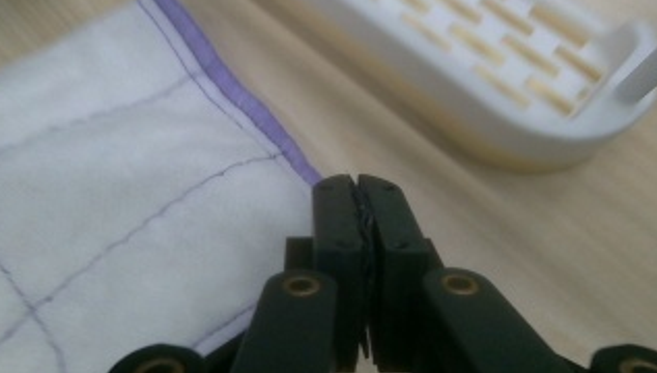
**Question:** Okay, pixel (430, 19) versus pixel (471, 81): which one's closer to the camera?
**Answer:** Pixel (471, 81).

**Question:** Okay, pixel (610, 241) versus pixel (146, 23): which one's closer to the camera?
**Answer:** Pixel (610, 241).

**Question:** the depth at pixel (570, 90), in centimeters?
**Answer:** 15 cm.

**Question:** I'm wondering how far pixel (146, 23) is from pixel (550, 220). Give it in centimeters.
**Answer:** 16 cm.

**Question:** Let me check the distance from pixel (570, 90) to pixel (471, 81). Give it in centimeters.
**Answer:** 4 cm.

